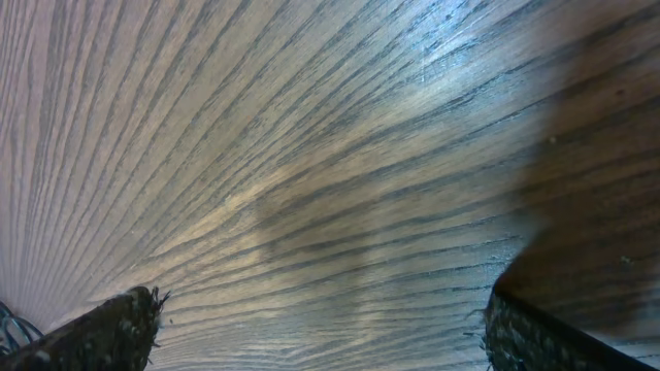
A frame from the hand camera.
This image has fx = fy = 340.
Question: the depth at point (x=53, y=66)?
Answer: Looks like 165 mm.

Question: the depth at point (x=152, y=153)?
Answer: Looks like 150 mm.

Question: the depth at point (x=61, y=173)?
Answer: Looks like 206 mm.

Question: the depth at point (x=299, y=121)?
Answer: Looks like 105 mm.

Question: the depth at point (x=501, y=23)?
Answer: Looks like 71 mm.

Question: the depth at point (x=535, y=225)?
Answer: Looks like 83 mm.

